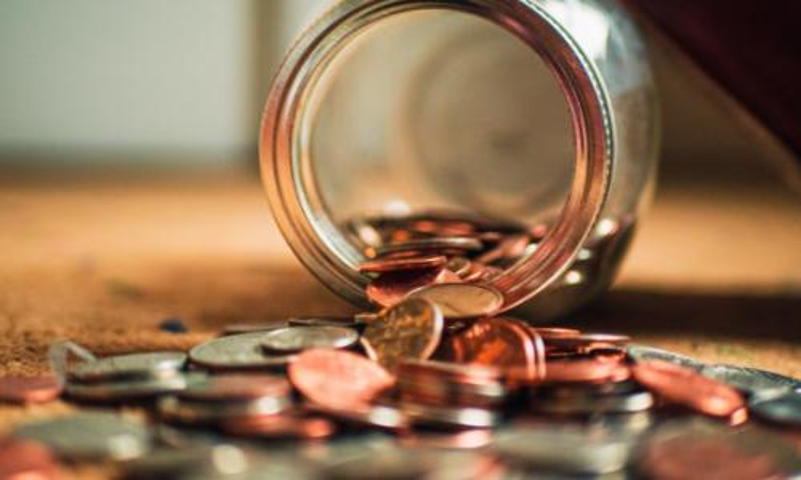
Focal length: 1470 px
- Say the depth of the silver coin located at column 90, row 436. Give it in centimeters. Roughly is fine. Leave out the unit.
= 23
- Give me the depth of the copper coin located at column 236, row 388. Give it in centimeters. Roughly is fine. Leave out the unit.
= 24
